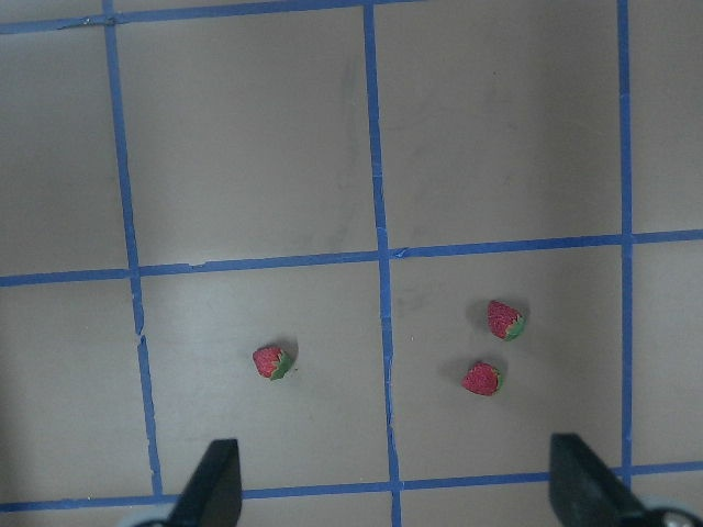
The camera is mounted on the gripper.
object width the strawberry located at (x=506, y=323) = 35 mm
